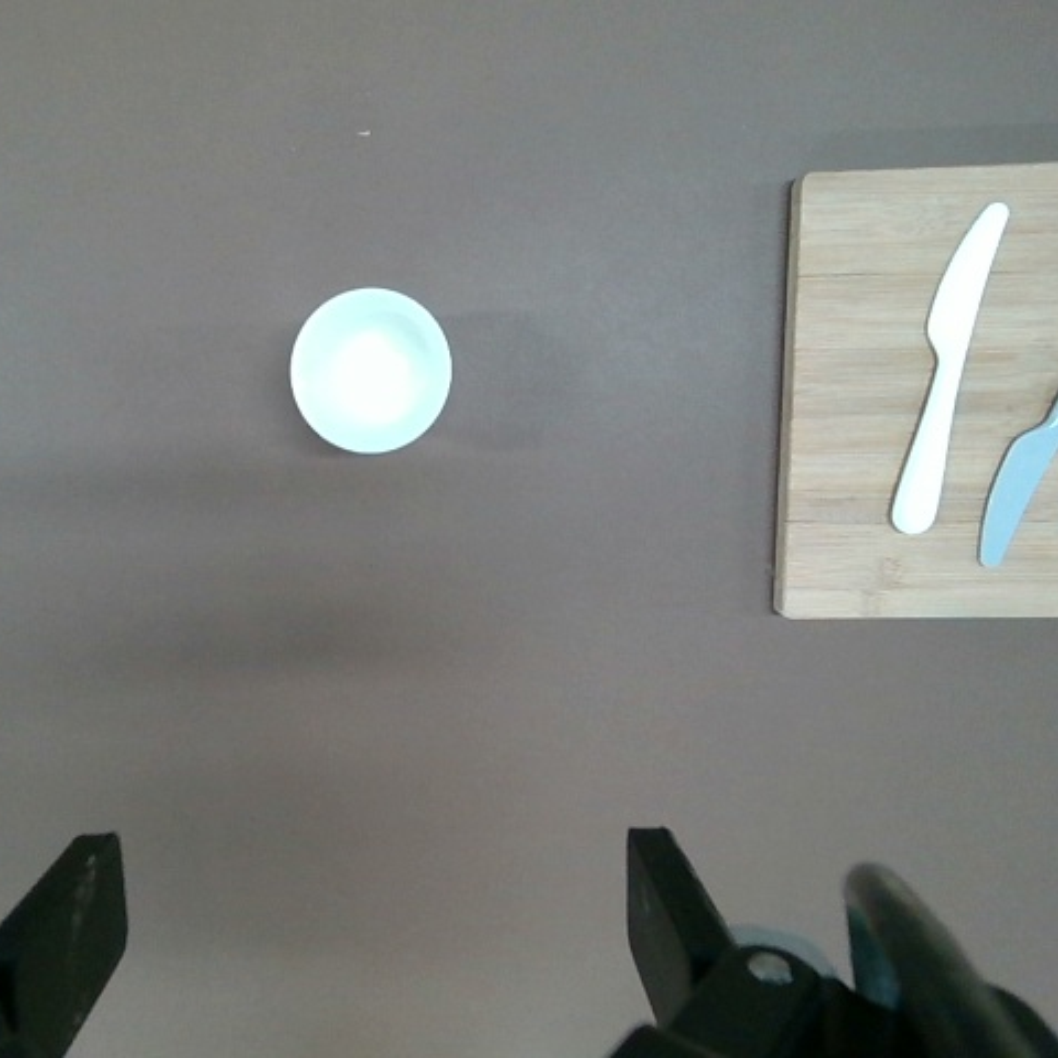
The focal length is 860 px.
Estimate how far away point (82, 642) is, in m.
0.516
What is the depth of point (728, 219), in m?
0.454
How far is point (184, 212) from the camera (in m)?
0.470
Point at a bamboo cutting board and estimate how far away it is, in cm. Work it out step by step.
Location: (873, 236)
Edge pixels: (953, 168), (953, 616)
Size in pixels = 616 - 168 = 448 px
Physical size ≈ 23.8 cm
Distance from the camera = focal length * physical size / size in pixels = 860 * 23.8 / 448 = 45.7 cm
